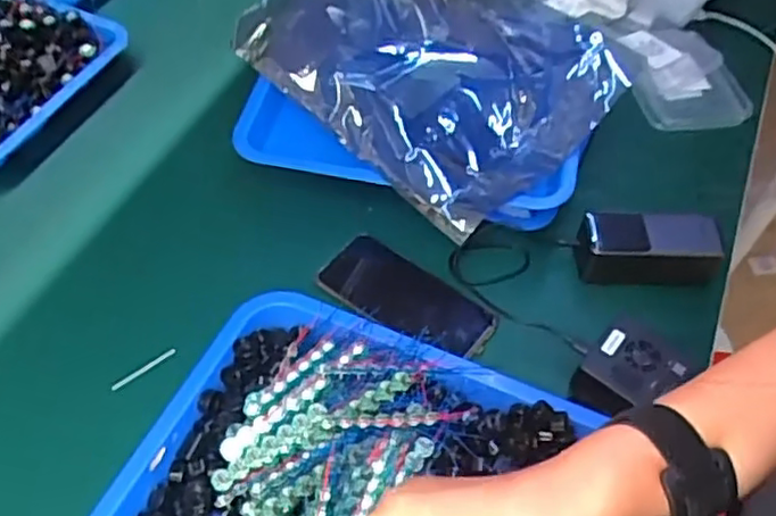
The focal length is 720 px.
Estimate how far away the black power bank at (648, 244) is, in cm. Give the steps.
Edges: (574, 248), (723, 250)
Real span: about 14.2 cm
Span in pixels = sqrt((723 - 574)^2 + (250 - 248)^2) = 149 px
Distance from the camera = focal length * real span / span in pixels = 720 * 14.2 / 149 = 68.6 cm
